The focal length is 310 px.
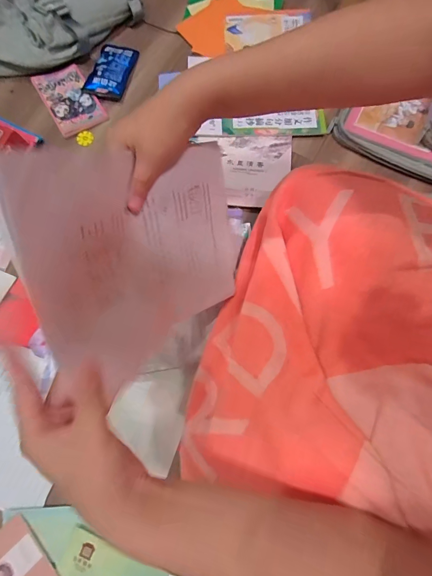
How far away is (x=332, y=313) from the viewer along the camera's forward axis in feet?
1.307

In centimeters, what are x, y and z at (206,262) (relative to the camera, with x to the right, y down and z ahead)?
(-1.2, -3.1, 39.5)

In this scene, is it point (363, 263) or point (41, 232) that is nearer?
point (41, 232)

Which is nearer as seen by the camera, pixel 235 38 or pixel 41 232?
pixel 41 232

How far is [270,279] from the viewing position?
16.77 inches

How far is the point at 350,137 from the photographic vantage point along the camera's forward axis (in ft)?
1.898

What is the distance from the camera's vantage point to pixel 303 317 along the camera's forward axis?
406 millimetres

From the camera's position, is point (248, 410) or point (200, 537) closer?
point (200, 537)

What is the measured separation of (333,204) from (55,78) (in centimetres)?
61.6

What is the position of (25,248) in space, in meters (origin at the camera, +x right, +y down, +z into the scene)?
(-0.123, -0.025, 0.204)

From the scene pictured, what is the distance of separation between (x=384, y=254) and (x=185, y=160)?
25.5cm

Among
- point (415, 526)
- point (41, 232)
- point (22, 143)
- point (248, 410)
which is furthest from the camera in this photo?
point (22, 143)

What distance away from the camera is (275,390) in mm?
368

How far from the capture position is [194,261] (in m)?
0.380

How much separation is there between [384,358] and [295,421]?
14.9 centimetres

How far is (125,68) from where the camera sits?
2.104ft

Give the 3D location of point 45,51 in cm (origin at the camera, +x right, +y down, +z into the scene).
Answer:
(-33.6, -46.5, 62.0)

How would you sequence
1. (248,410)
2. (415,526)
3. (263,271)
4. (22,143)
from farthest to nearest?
(22,143)
(263,271)
(248,410)
(415,526)

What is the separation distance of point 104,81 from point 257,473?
722mm

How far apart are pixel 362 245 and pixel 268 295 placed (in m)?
0.131

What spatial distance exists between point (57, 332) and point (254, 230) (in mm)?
307

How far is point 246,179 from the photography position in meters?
0.567

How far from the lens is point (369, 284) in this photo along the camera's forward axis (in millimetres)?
383
